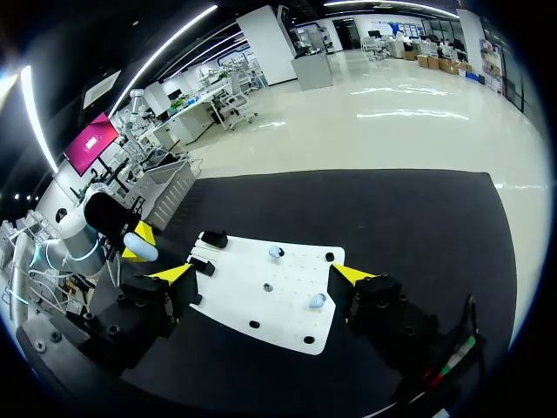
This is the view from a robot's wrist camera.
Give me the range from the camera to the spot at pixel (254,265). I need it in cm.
29.0 centimetres

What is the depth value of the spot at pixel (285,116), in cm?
263.7 centimetres

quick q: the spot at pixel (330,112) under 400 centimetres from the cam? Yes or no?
Yes

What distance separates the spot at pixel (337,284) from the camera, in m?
0.094 metres

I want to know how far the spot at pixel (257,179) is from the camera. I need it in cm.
45.0 centimetres

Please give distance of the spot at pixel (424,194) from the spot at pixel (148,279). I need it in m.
0.384 metres

